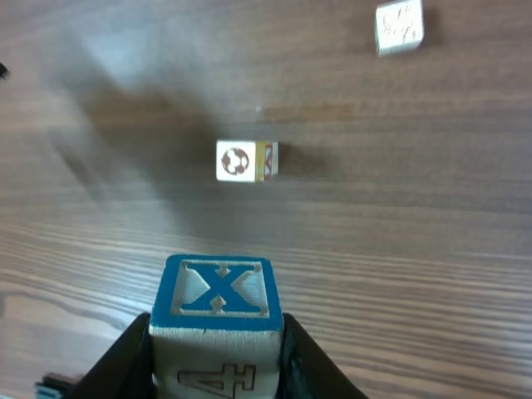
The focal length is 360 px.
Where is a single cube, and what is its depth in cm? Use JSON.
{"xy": [399, 26], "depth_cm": 26.7}
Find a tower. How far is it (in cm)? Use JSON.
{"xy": [246, 159], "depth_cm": 26.6}
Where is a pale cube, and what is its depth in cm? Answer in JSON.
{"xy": [220, 298], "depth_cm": 8.5}
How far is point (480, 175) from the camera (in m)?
0.291
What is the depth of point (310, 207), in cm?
34.5
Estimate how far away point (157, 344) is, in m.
0.079
